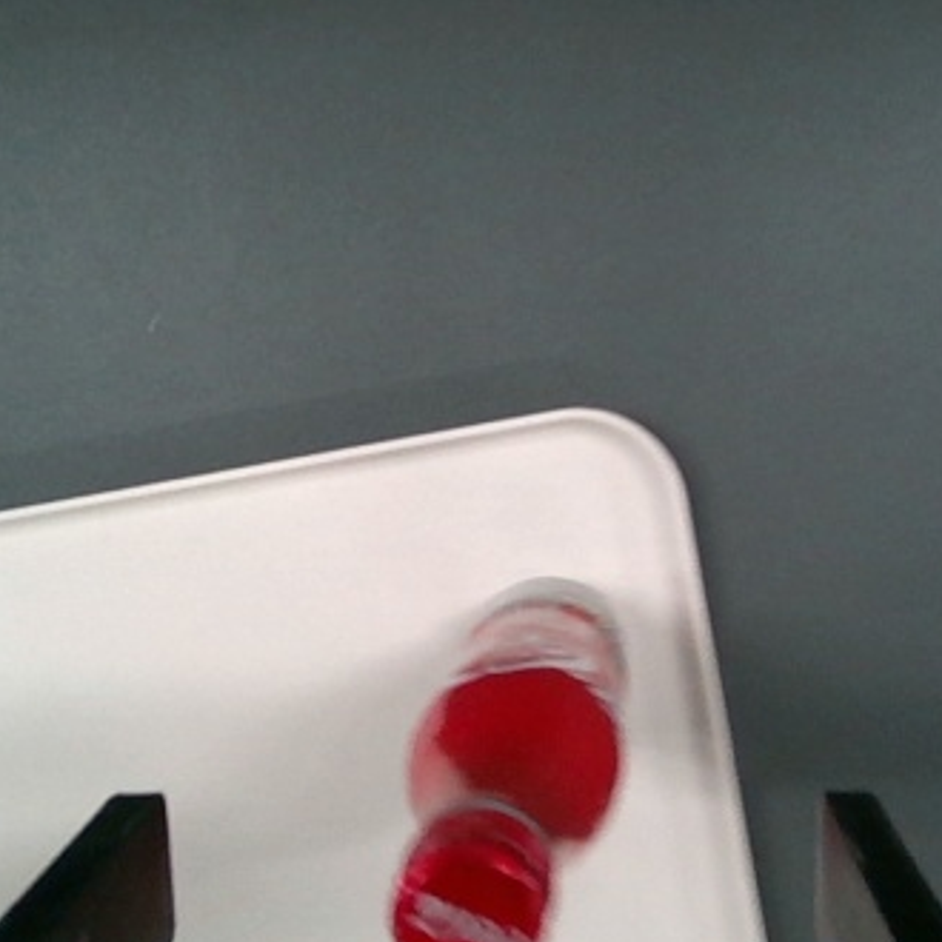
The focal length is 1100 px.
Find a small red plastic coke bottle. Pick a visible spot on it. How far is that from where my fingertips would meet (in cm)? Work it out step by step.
Where the fingertips would meet: at (483, 813), depth ≈ 15.5 cm
Small red plastic coke bottle: at (518, 746), depth ≈ 23.9 cm
Ahead = object depth − fingertip depth = 23.9 − 15.5 = 8.4 cm
Right of the fingertips ≈ 0.2 cm
Down from the fingertips ≈ 1.4 cm
Straight-line distance = √(ahead² + right² + down²) = √(8.4² + 0.2² + 1.4²) = 8.5 cm
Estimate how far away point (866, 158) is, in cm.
35.0
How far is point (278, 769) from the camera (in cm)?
36.8
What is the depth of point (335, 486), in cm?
36.4
